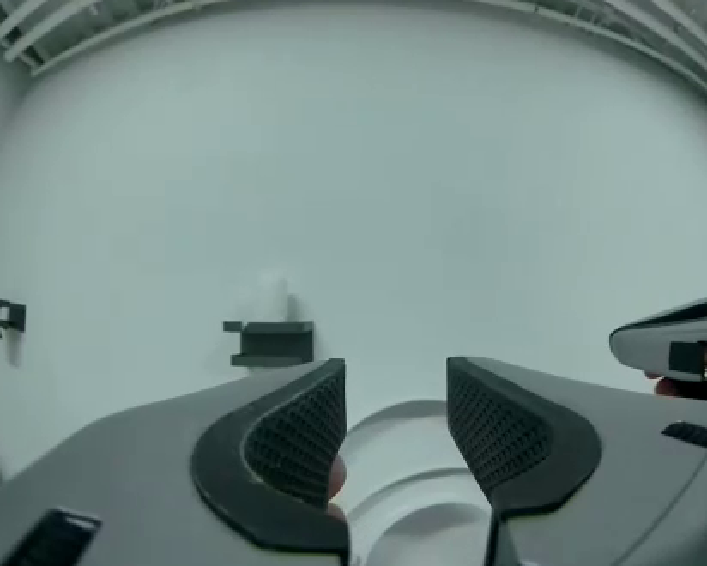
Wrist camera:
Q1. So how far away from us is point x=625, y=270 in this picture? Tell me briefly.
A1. About 54.7 centimetres from the camera.

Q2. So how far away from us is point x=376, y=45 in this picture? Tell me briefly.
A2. About 67.8 centimetres from the camera.

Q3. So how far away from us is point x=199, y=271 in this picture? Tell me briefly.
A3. About 57.6 centimetres from the camera.

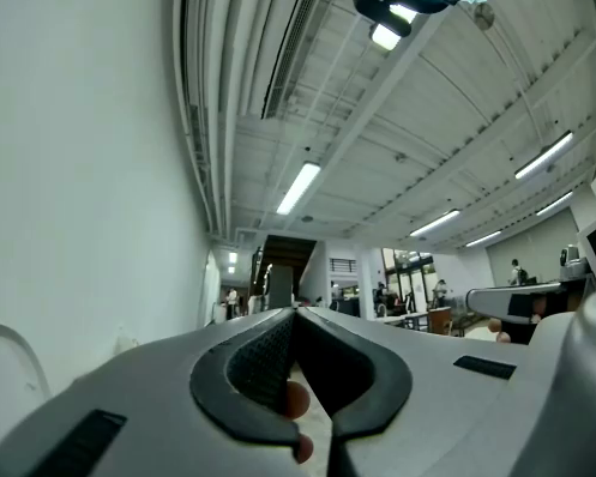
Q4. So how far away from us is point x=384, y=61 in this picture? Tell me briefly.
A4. About 98.5 centimetres from the camera.

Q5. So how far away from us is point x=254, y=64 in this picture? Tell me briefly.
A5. About 87.8 centimetres from the camera.

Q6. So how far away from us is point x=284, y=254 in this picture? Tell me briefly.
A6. About 401.7 centimetres from the camera.

